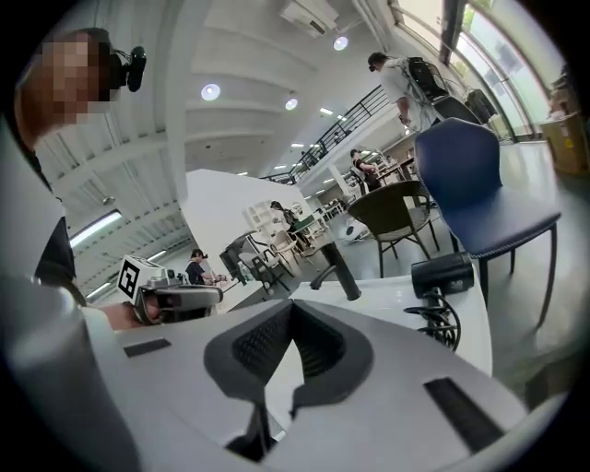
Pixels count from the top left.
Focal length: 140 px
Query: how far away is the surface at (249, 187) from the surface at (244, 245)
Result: Approximately 2519 mm.
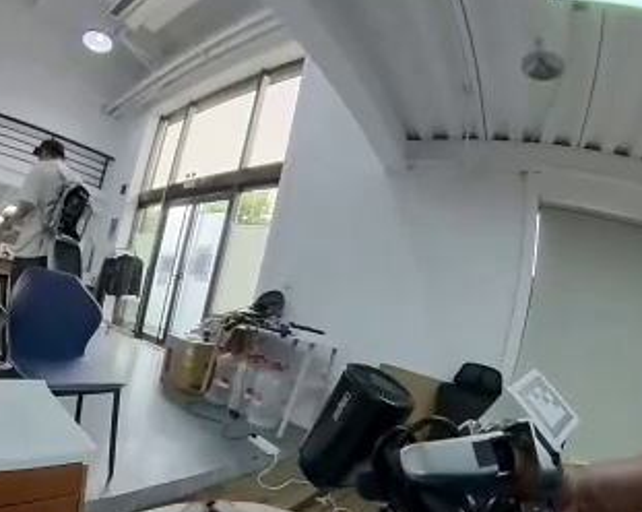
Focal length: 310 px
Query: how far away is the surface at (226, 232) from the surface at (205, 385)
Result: Approximately 2249 mm.
